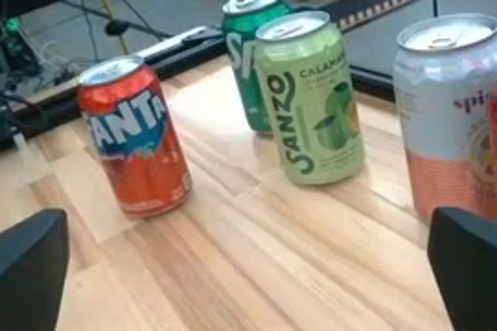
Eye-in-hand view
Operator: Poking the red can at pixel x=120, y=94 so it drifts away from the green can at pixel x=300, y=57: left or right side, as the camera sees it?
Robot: right
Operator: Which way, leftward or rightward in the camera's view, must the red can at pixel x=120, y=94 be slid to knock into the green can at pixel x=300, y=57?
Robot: rightward
